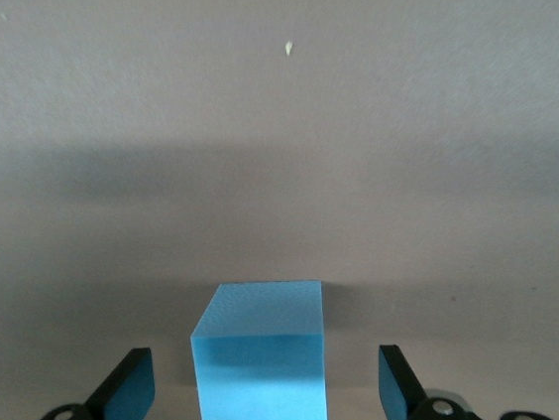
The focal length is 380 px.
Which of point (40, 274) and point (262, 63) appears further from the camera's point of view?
point (40, 274)

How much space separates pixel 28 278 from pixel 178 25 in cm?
17.5

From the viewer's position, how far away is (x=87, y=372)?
0.250 metres

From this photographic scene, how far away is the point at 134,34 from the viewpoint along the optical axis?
0.654ft

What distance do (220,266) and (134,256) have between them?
5.2 centimetres

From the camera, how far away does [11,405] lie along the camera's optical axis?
261mm

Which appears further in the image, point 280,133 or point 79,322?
point 79,322

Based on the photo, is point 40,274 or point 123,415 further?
point 40,274

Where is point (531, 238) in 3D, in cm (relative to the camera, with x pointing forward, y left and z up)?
(20.6, -14.0, -1.6)

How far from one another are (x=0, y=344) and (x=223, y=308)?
16.4 cm

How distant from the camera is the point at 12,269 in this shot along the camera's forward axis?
0.237m

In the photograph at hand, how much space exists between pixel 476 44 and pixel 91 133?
206mm

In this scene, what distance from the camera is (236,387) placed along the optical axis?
167 mm

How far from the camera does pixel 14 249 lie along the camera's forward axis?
234mm

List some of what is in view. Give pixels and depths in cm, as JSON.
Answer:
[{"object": "sky-blue block", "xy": [262, 367], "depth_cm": 16.4}]

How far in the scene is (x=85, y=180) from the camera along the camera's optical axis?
220 mm

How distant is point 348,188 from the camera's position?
8.19 inches

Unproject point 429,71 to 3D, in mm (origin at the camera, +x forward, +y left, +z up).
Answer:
(191, -76, 70)
